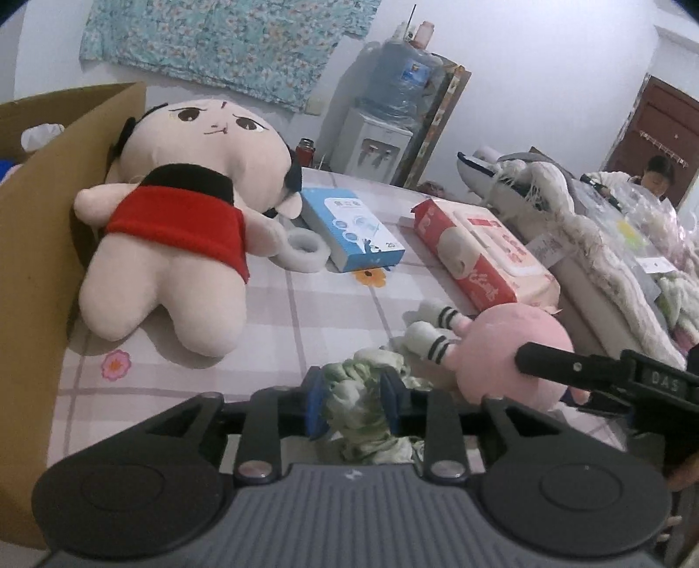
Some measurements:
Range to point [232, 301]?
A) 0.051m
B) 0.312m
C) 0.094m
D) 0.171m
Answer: D)
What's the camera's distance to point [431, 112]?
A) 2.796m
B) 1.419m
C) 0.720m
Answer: B)
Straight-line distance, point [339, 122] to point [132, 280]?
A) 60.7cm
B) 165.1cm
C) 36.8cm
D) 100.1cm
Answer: B)
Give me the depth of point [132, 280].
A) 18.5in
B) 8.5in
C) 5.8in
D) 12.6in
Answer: C)
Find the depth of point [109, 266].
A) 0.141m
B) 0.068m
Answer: A)
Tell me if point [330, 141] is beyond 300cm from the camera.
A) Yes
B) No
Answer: B)
